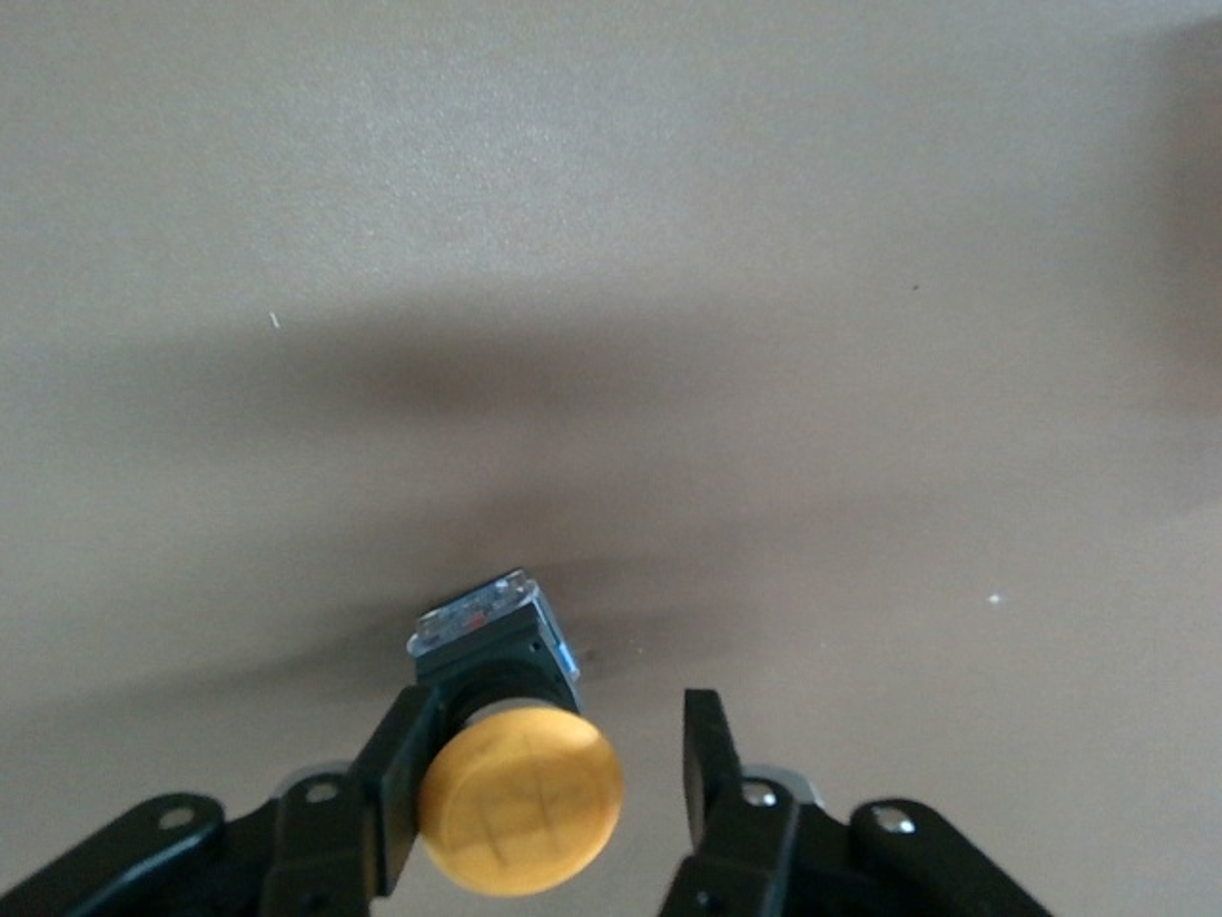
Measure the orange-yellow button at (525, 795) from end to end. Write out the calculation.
Real size ≈ 3.6 cm
Opposite edges: (446, 876), (594, 727)
Size in the image = √((594 − 446)² + (876 − 727)²) = 210 px
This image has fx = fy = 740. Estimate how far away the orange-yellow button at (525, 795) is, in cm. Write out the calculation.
Depth = focal length × real size ÷ size in the image = 740 × 3.6 ÷ 210 = 12.7 cm
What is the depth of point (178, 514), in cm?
18.8
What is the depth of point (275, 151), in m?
0.173
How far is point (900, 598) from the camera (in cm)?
23.3
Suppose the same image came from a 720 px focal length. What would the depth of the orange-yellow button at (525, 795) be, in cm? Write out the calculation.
Depth = focal length × real size ÷ size in the image = 720 × 3.6 ÷ 210 = 12.3 cm
